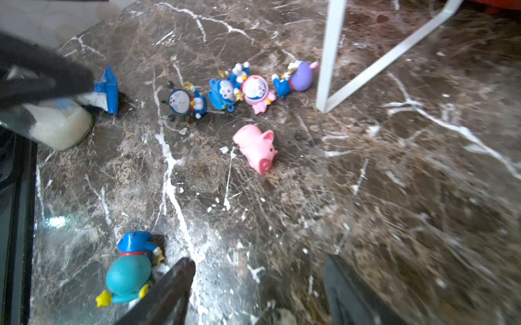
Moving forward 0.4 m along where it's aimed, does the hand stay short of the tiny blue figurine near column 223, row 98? No
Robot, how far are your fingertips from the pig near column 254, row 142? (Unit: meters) Approximately 0.091 m.
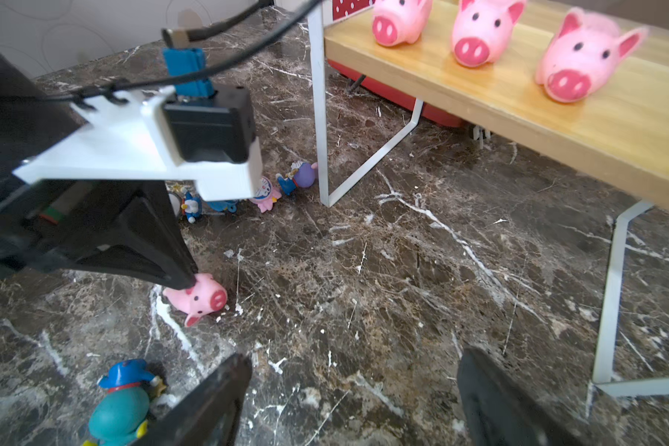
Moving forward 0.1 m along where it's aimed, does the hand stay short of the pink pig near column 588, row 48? No
